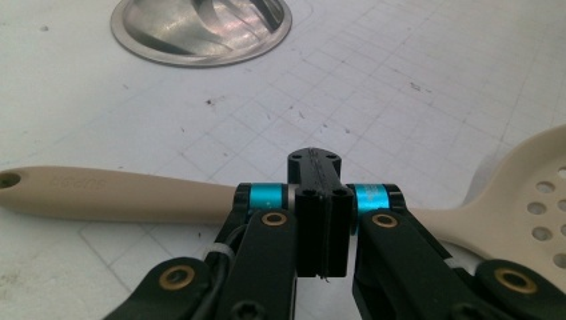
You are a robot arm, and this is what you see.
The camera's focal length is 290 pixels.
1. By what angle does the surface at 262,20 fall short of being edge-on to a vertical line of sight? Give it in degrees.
86°
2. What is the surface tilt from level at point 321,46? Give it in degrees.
0°
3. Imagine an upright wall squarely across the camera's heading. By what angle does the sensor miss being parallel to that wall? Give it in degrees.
53°
